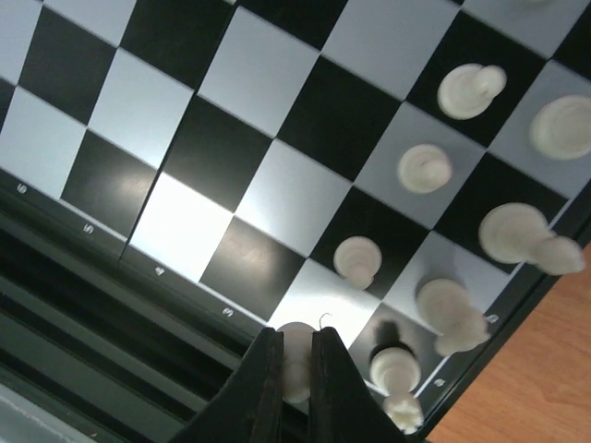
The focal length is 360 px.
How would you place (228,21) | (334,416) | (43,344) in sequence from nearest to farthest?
(334,416)
(228,21)
(43,344)

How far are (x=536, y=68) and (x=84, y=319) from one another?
0.210 metres

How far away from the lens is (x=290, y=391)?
3.54 inches

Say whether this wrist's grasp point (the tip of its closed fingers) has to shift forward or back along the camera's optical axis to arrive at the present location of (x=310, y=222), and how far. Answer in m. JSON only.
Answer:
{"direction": "forward", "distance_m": 0.036}

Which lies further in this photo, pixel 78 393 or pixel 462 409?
pixel 78 393

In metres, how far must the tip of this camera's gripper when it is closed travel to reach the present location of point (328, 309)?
0.043

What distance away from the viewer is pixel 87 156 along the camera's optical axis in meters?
0.138

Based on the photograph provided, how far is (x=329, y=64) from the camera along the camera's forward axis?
11.9 centimetres

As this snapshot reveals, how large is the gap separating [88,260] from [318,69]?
0.124 m

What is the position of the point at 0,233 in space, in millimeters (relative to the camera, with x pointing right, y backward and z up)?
(-136, -164, -6)

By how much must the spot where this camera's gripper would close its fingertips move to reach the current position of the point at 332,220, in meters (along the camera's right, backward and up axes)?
(0.012, -0.034, 0.034)

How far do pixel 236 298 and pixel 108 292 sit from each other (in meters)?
0.064

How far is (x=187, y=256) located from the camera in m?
0.140

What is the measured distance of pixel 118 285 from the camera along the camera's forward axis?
160mm

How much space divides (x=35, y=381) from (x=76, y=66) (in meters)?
0.159

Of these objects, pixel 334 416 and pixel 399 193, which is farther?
pixel 399 193

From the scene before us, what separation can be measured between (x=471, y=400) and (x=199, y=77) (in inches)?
6.69

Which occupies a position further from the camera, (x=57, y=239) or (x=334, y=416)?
(x=57, y=239)

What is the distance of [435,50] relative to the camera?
0.373 ft

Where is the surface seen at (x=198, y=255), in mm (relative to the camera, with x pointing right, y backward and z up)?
(-38, -140, -13)

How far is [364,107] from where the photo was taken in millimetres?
120

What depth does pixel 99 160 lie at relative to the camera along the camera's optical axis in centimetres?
13.7

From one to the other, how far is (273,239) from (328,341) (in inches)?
2.35

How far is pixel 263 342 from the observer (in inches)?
3.11

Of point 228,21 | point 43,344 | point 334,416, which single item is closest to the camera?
point 334,416

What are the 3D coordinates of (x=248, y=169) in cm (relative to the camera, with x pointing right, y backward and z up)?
(-1.7, -13.0, 1.8)

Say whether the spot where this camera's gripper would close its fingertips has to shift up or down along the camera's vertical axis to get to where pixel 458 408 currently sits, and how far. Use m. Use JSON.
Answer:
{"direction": "down", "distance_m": 0.048}
